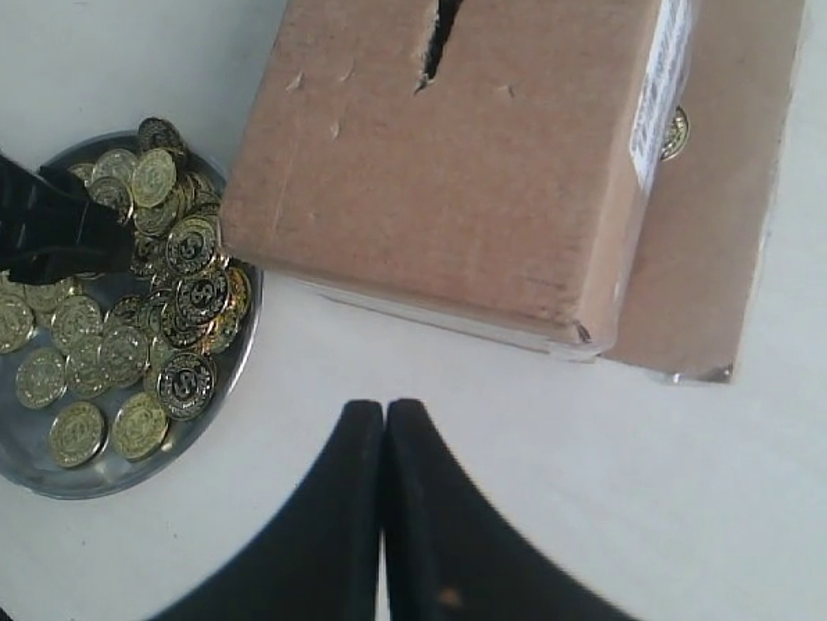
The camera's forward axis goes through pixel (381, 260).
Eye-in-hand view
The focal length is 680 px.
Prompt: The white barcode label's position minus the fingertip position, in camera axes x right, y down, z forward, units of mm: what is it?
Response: 101, -119, 120

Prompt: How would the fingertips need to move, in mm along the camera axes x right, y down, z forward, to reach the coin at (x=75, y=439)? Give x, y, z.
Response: -161, 59, 240

